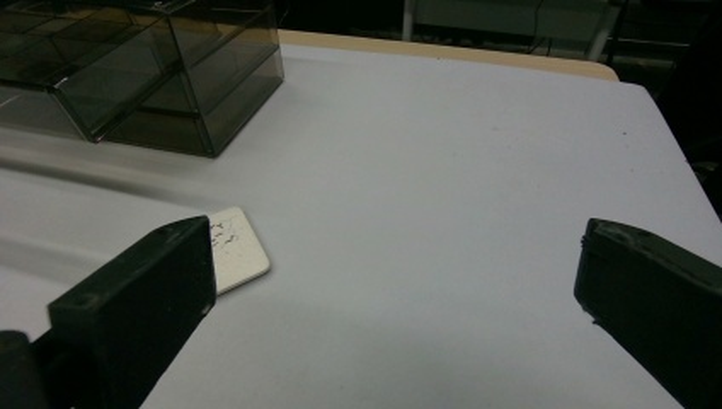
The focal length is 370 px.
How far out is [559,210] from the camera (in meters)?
0.237

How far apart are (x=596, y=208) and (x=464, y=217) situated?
0.290ft

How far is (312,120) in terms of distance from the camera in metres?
0.314

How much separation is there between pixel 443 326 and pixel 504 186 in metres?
0.118

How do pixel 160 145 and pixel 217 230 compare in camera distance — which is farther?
pixel 160 145

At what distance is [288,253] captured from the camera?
215mm

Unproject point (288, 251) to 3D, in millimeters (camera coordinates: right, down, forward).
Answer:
(-42, 28, 216)

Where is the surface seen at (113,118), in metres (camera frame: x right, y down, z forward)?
(-0.126, -0.044, 0.188)

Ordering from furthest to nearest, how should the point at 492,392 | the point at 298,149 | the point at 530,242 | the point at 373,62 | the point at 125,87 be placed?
the point at 373,62
the point at 298,149
the point at 530,242
the point at 125,87
the point at 492,392

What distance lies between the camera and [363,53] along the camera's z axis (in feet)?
1.341

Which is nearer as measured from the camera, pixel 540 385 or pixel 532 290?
pixel 540 385

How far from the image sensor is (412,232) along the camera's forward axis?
22.5 cm

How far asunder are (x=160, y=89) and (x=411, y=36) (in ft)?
4.763

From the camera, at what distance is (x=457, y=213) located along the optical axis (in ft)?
0.775

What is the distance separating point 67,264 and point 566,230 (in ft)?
0.968

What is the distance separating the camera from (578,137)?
29.5 centimetres

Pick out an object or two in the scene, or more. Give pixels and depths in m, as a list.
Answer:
- card (232, 247): 0.213 m

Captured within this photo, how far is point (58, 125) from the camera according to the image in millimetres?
175
